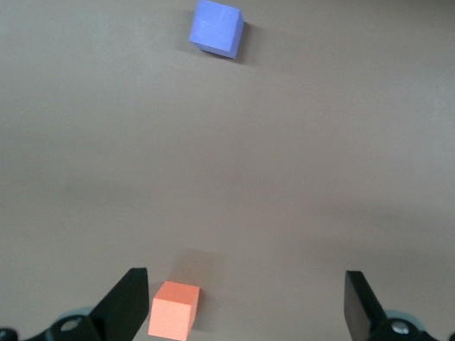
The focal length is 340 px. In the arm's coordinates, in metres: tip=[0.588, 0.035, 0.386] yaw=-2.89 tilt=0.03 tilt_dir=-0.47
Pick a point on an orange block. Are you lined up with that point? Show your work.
Orange block: at (176, 299)
Where the gripper would land: (267, 168)
Gap right in the image ≈ -0.147 m
Gap up in the image ≈ -0.206 m
Image right, in the arm's axes = (cos(yaw), sin(yaw)) = (cos(-2.89), sin(-2.89)) = (-0.969, -0.249)
Image up, in the arm's axes = (-sin(yaw), cos(yaw)) = (0.249, -0.969)
Move = gap right × image right + gap up × image up = -0.147 × (-0.969, -0.249) + (-0.206) × (0.249, -0.969) = (0.091, 0.236) m
New position = tip + move = (0.588, 0.035) + (0.091, 0.236) = (0.679, 0.271) m
Distance to move = √(0.091² + 0.236²) = 0.253 m
Lined up (within 0.02 m)? 0.253 ≥ 0.02, so no
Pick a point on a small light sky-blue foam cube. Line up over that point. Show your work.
Small light sky-blue foam cube: at (216, 32)
Where the gripper would land: (267, 168)
Gap right in the image ≈ -0.068 m
Gap up in the image ≈ 0.201 m
Image right, in the arm's axes = (cos(yaw), sin(yaw)) = (cos(-2.89), sin(-2.89)) = (-0.969, -0.249)
Image up, in the arm's axes = (-sin(yaw), cos(yaw)) = (0.249, -0.969)
Move = gap right × image right + gap up × image up = -0.068 × (-0.969, -0.249) + 0.201 × (0.249, -0.969) = (0.116, -0.178) m
New position = tip + move = (0.588, 0.035) + (0.116, -0.178) = (0.704, -0.143) m
Distance to move = √(0.116² + (-0.178)²) = 0.212 m
Already lined up (within 0.02 m)? 0.212 ≥ 0.02, so no
